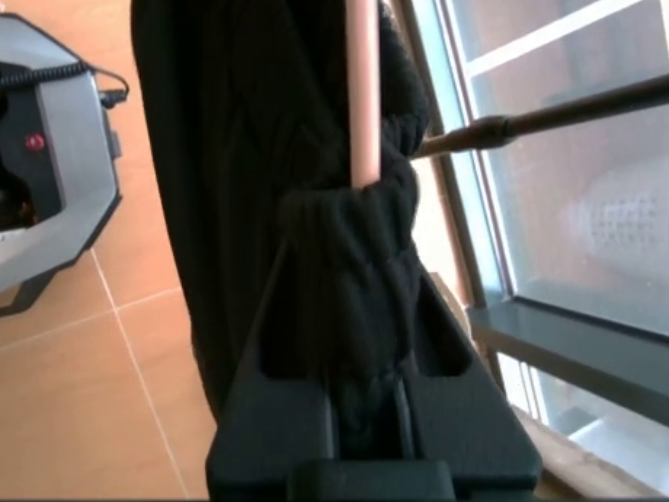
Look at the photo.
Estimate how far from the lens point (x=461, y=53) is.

50.5 inches.

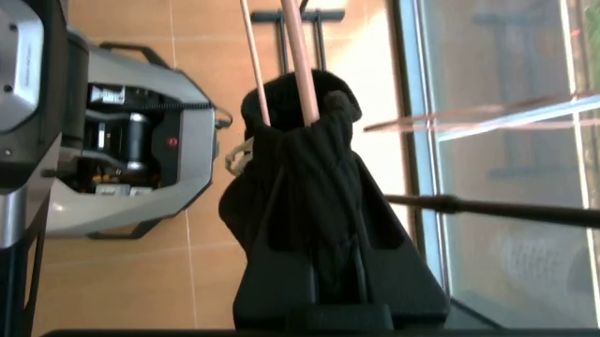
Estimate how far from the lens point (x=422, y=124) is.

51.2 inches.

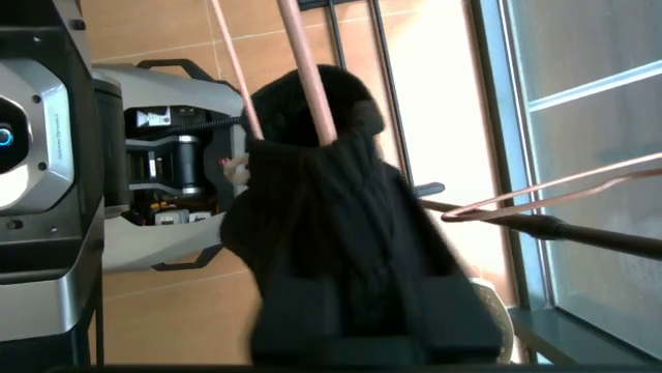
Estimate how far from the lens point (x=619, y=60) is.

32.9 inches.

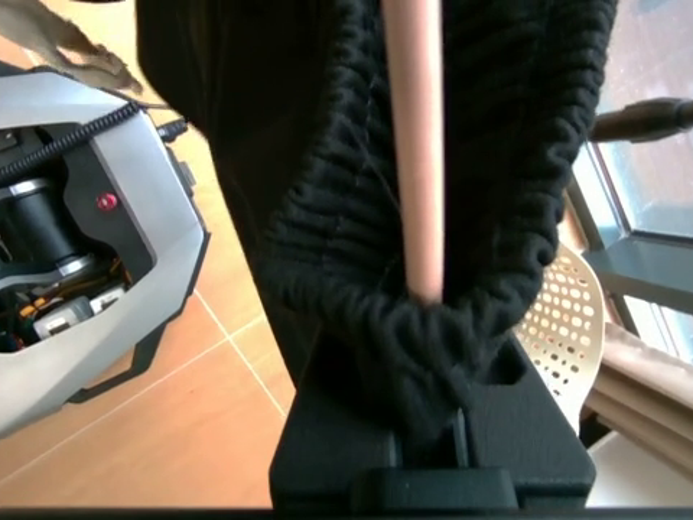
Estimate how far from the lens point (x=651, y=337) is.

50.5 inches.

